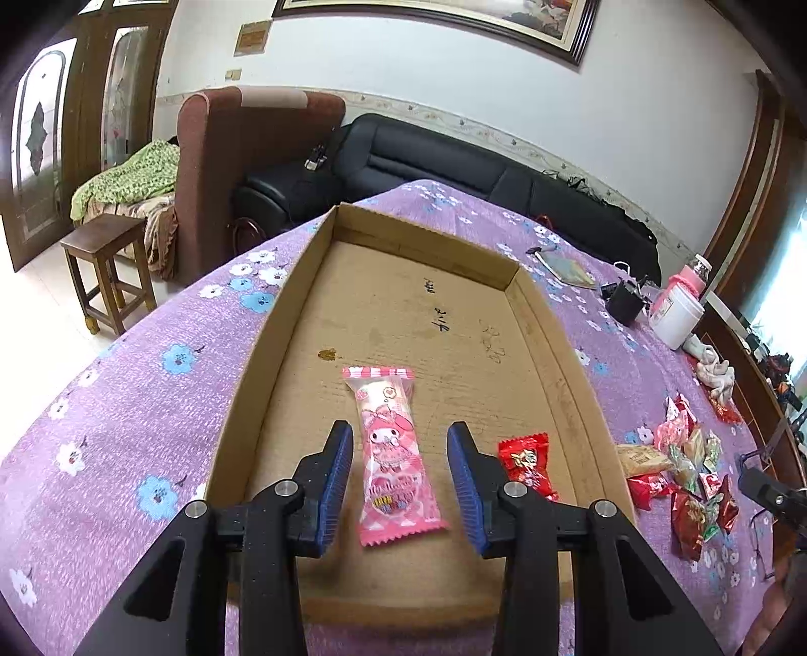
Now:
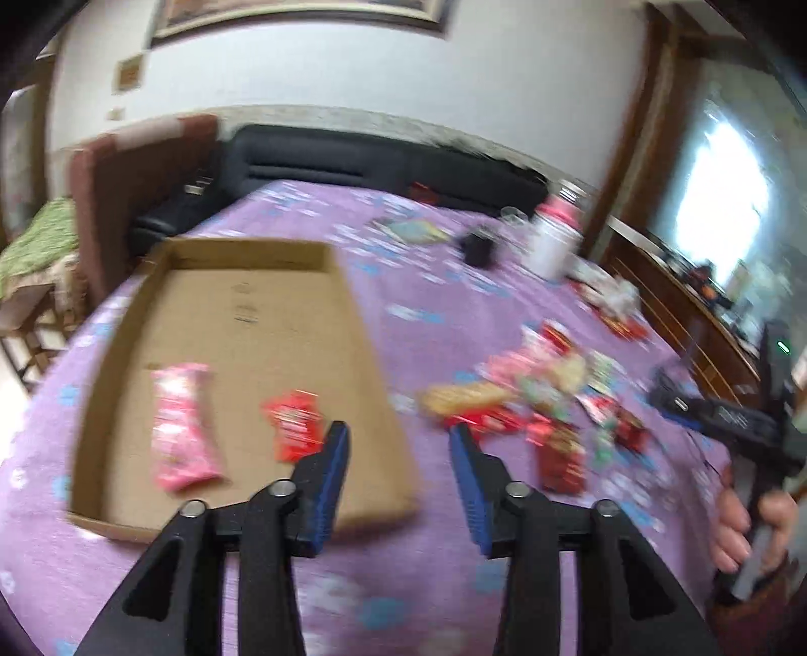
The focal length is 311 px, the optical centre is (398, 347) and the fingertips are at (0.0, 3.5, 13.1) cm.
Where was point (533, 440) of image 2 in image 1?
[674, 506]
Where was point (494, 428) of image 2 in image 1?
[655, 491]
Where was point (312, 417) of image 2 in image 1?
[548, 467]
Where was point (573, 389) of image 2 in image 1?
[696, 463]
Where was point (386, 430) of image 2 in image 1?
[619, 491]
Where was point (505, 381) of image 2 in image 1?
[660, 447]
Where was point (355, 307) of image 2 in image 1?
[568, 346]
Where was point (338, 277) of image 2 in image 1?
[532, 303]
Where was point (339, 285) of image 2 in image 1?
[531, 312]
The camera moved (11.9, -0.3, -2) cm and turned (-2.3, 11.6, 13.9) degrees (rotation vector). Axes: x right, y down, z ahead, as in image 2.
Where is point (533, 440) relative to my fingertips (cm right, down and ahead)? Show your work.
Same point in image 1: (674, 506)
Lens distortion: too large to triangulate
Estimated depth ≈ 23.7 cm
Right of the camera ≈ 11.4 cm
Down from the camera ≈ 7.9 cm
Offset = (right, down, depth) - fingertips = (11.4, 7.9, 23.7) - (0.0, 3.5, 13.1) = (11.4, 4.4, 10.6) cm
Is that point where the fingertips would close? no
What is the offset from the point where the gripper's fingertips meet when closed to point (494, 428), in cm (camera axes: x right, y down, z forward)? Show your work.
Same point in image 1: (655, 491)
Lens distortion: too large to triangulate
Estimated depth ≈ 22.9 cm
Right of the camera ≈ 7.5 cm
Down from the camera ≈ 6.3 cm
Offset = (right, down, depth) - fingertips = (7.5, 6.3, 22.9) - (0.0, 3.5, 13.1) = (7.5, 2.8, 9.8) cm
Is that point where the fingertips would close? no
